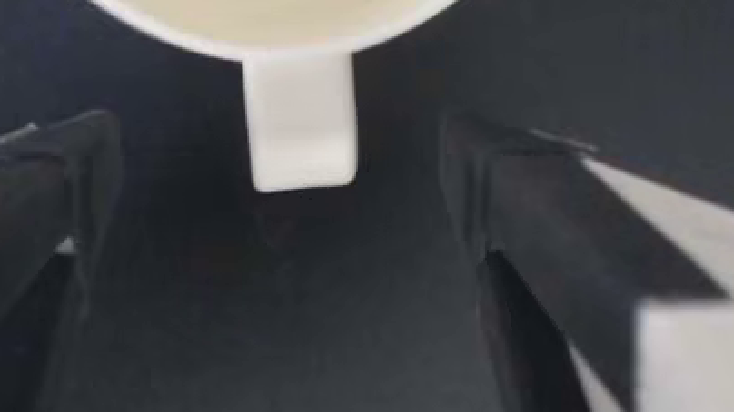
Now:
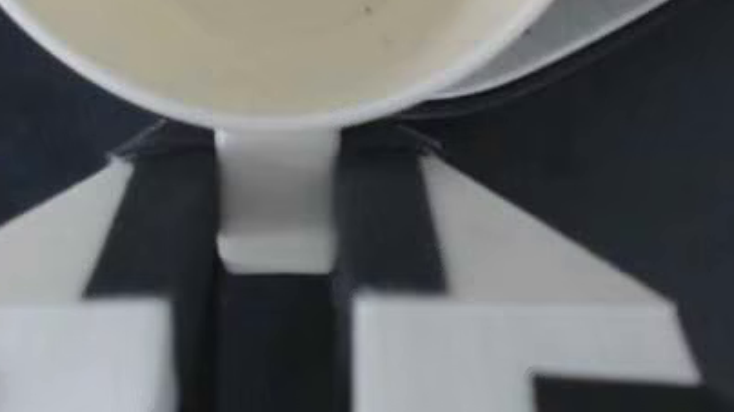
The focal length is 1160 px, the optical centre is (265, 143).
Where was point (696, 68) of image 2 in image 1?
out of view
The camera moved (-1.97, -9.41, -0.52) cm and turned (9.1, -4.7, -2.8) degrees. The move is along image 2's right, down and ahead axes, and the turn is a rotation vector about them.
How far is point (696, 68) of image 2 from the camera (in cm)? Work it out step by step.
Same point in image 1: out of view, so can't triangulate
Depth by eye ≈ 24.8 cm
